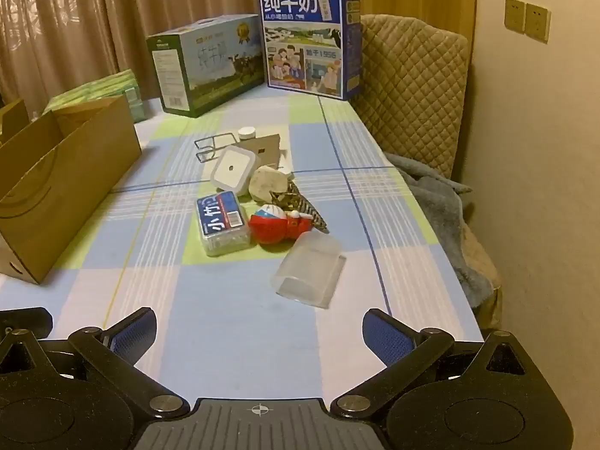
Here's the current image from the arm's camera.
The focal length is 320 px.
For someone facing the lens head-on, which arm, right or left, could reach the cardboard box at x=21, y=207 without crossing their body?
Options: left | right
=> right
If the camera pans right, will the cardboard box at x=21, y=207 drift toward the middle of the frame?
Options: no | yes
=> no
